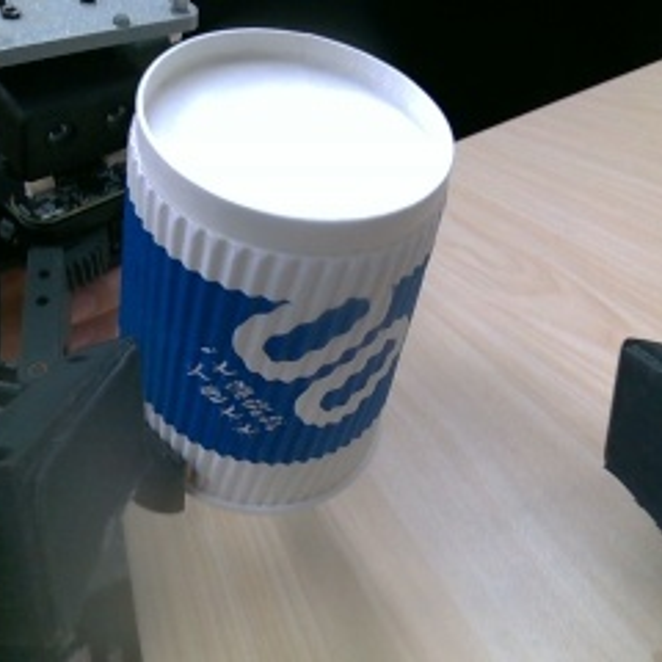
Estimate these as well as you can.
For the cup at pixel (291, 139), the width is 55 mm.
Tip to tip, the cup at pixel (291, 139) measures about 104 mm.
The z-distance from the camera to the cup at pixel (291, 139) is 106 mm.
